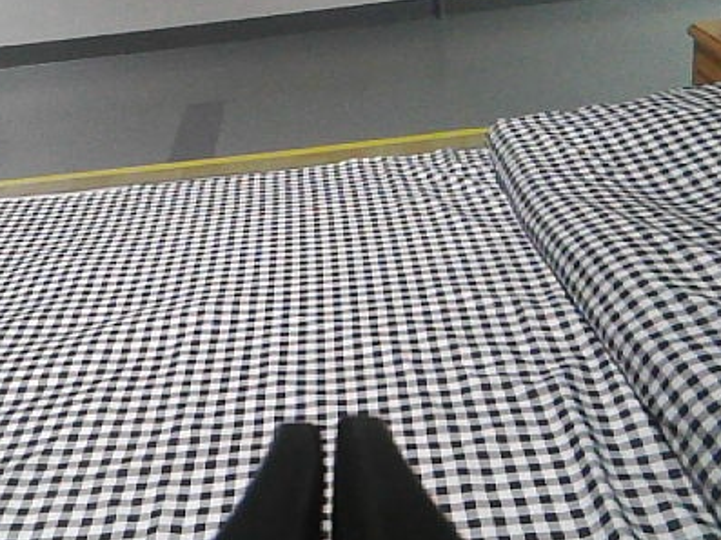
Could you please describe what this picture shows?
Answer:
The picture shows a surface draped in checked fabric, with a raised fabric-covered section on the right, a grey floor beyond it, and two dark gripper fingers at the bottom.
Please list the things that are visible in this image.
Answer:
Checked cloth, yellow-edged strip, grey floor, brown wooden object, dark gripper fingers.
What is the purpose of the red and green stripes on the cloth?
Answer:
The cloth is actually black-and-white checked.
quick q: the point near (133, 331) under 200 centimetres from the cam?
Answer:
yes
